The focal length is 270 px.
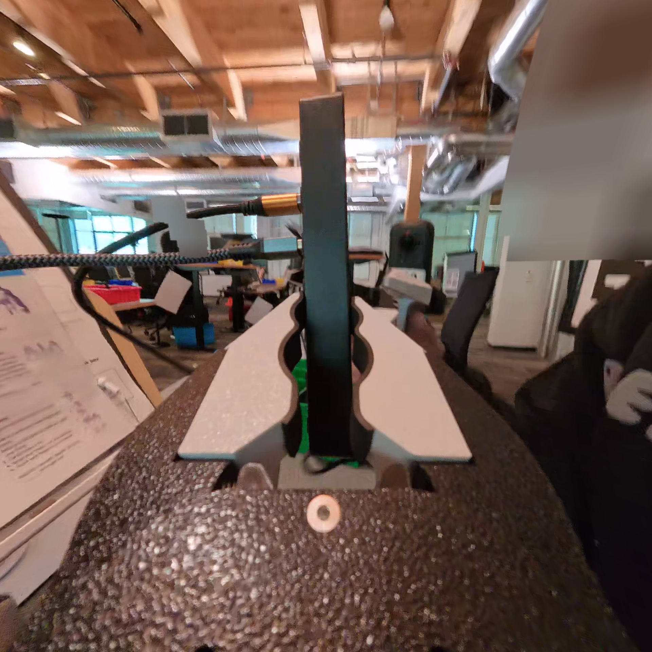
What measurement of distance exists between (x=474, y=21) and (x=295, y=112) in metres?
2.208

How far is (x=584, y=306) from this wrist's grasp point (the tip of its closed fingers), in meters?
0.801

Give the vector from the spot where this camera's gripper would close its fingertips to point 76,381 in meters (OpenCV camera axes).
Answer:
(-0.287, 0.078, 0.162)

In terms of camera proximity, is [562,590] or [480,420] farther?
[480,420]

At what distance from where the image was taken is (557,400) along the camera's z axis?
312mm

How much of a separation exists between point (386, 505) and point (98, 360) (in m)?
0.422

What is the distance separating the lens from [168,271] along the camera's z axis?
10.489 ft

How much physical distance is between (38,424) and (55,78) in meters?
4.368

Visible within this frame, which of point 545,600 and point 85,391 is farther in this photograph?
point 85,391

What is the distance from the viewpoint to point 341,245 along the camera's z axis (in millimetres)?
122

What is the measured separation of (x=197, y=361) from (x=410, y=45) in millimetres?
4133

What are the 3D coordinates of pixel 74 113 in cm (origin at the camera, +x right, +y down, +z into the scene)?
(-365.2, -308.5, 396.7)

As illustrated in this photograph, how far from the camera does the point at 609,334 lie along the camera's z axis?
0.271 metres

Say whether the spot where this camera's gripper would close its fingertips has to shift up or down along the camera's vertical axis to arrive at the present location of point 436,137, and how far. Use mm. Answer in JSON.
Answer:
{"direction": "up", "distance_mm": 2277}

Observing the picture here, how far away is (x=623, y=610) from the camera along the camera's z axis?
241 mm

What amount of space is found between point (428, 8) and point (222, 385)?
396.6cm

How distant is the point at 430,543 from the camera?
0.152 ft

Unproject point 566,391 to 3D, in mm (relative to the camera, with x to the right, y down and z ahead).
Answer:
(268, 73, 305)

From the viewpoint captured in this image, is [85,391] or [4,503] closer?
[4,503]

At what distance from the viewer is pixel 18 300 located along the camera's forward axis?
0.297 m

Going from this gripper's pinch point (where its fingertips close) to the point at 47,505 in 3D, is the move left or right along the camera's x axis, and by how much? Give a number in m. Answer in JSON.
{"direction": "left", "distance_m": 0.246}

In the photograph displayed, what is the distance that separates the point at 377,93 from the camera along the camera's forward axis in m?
3.564

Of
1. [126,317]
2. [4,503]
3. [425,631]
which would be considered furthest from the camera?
[126,317]

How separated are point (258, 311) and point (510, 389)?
356.2 cm

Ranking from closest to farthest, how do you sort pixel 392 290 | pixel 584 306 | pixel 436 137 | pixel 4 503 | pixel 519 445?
1. pixel 519 445
2. pixel 392 290
3. pixel 4 503
4. pixel 584 306
5. pixel 436 137

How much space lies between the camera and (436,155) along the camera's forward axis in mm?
3357

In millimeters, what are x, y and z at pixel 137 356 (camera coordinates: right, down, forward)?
(-278, 45, 402)
